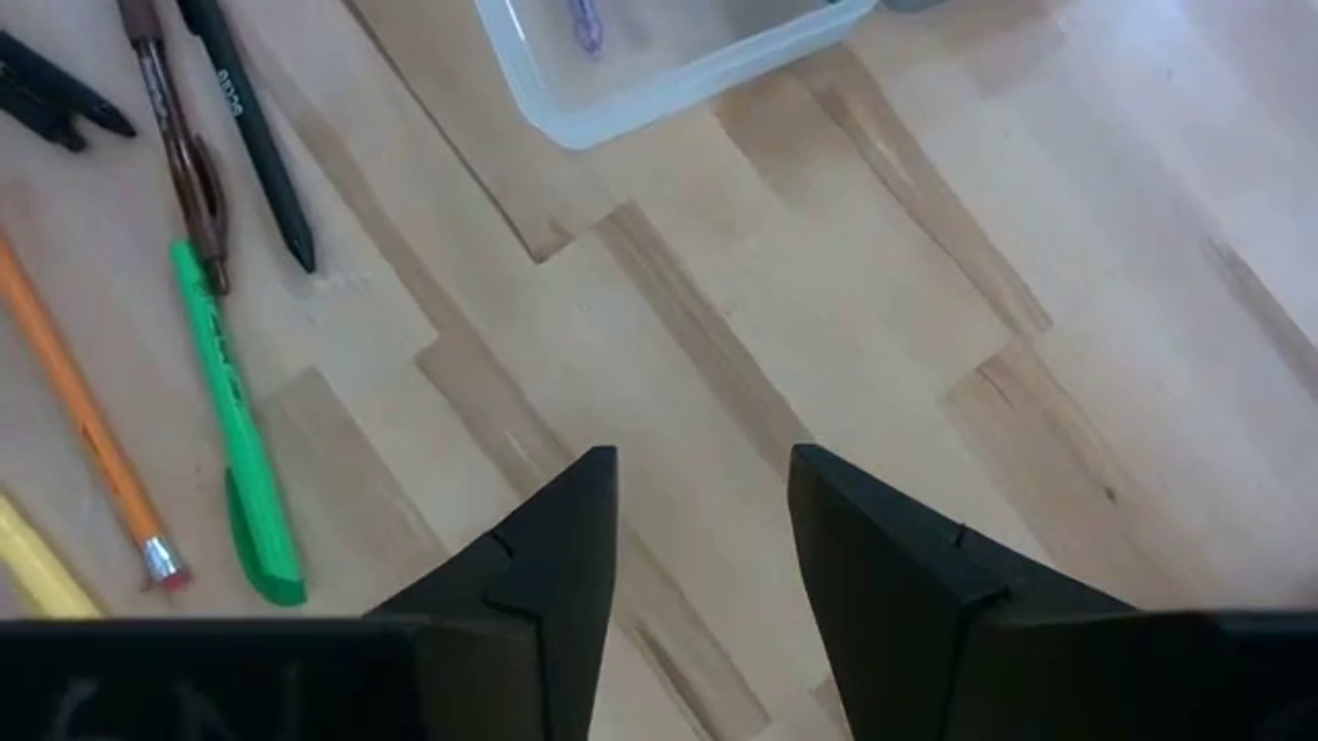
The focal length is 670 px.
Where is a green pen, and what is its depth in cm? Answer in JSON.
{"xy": [262, 538], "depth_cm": 23.0}
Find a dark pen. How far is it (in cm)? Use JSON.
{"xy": [194, 178], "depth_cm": 24.3}
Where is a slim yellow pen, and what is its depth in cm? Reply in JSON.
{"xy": [48, 585], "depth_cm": 22.9}
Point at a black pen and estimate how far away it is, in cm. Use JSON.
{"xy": [295, 233], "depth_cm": 24.2}
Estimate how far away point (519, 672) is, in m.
0.048
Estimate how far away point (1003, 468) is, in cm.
24.7
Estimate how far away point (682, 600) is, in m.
0.241
